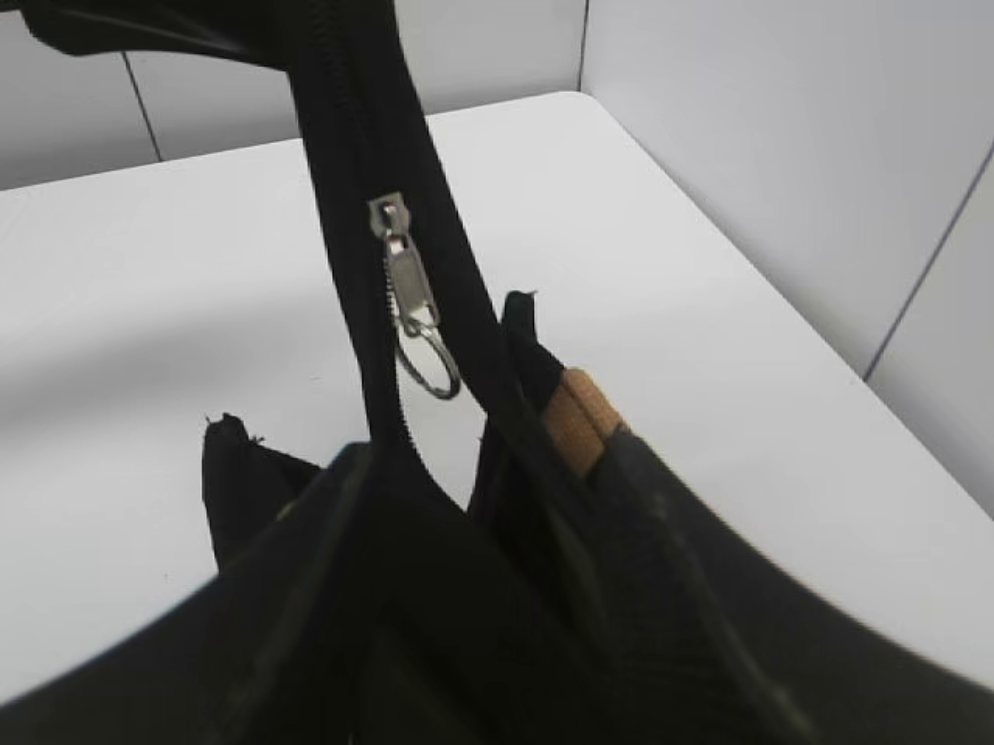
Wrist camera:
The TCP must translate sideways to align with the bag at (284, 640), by 0.019 metres left.
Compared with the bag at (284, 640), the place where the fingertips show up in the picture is higher.
